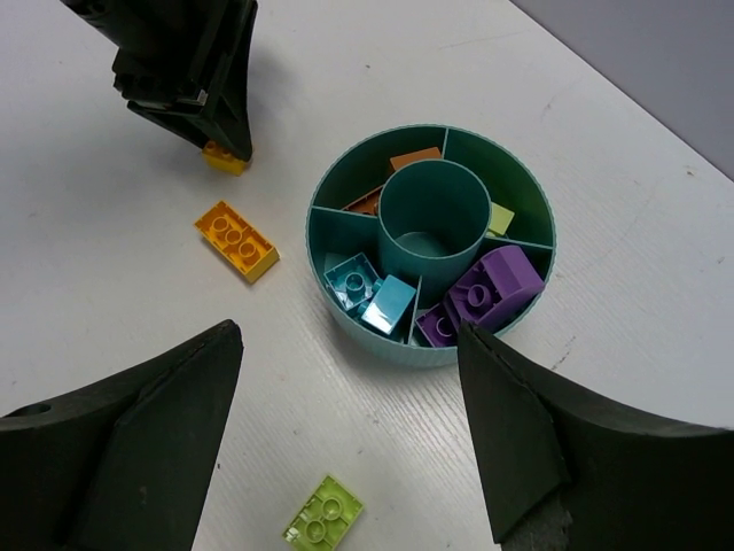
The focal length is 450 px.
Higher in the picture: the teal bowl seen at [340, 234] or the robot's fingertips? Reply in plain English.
The teal bowl seen at [340, 234] is higher in the picture.
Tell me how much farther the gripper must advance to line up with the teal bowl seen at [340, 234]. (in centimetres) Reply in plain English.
The approach depth from the fingertips to the teal bowl seen at [340, 234] is about 13.4 cm.
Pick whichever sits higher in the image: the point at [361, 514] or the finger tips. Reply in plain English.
The finger tips are higher in the image.
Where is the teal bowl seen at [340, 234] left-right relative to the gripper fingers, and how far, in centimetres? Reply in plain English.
Seen from the wrist camera, the teal bowl seen at [340, 234] is offset from the fingertips by 1.3 cm to the left.
